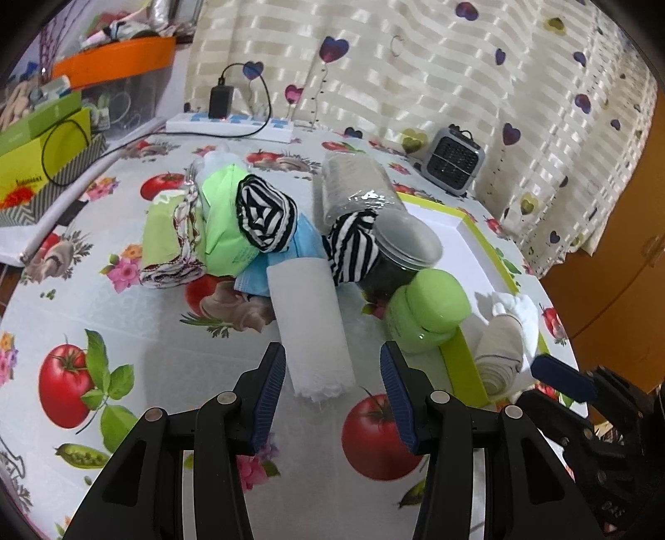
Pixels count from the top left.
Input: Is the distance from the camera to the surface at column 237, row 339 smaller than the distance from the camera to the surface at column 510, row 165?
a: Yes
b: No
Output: a
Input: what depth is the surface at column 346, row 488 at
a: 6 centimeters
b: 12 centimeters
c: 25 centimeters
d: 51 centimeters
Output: b
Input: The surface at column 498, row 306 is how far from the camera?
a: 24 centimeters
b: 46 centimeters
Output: a
